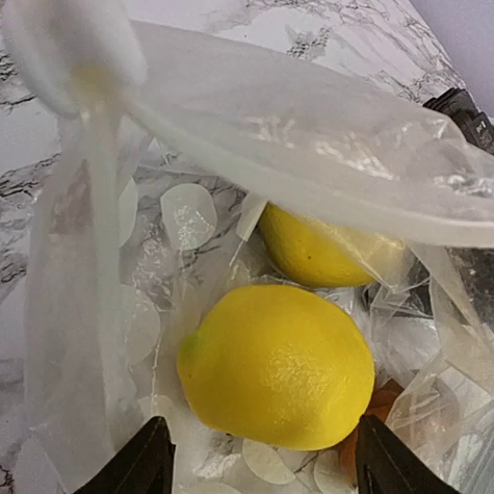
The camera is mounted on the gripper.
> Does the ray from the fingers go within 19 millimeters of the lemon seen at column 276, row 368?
yes
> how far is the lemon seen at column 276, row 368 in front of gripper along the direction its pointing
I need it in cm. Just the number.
2.1
